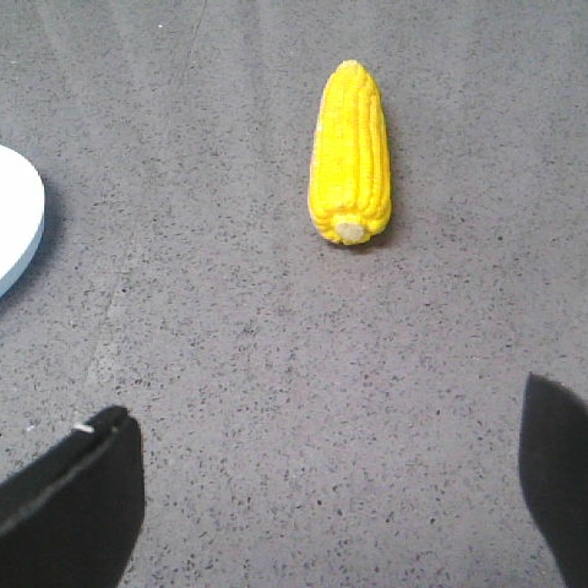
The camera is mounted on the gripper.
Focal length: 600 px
- In which lateral direction, left or right, does the corn seen at (349, 205) sit relative to the gripper?
- right
- Report the distance the corn seen at (349, 205) lies ahead of the fingertips along the gripper's heading. Report lengths in cm.
- 24 cm
